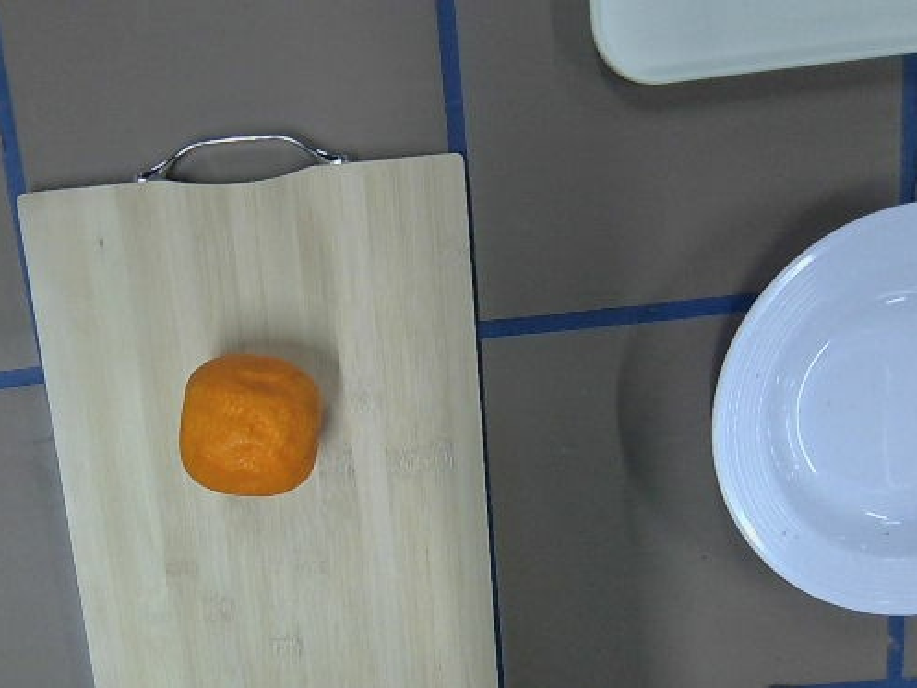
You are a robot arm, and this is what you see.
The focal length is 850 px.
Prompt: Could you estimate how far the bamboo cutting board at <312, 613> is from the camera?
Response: Roughly 0.499 metres from the viewpoint.

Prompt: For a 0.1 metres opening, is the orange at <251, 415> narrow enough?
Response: yes

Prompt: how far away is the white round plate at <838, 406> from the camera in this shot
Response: That's 0.472 metres.

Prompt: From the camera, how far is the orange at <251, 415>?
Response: It's roughly 0.416 metres from the lens.

